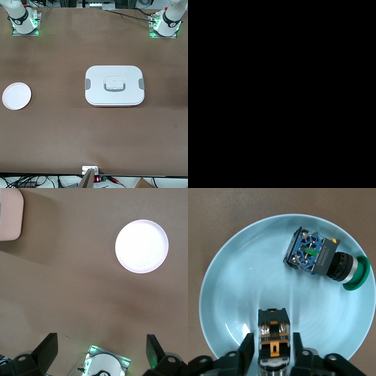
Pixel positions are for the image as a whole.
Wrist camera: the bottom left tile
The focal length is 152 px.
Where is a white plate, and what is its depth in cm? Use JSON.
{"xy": [142, 246], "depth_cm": 54.4}
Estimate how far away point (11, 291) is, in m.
0.69
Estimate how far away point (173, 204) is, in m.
0.50
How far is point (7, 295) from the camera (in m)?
0.70
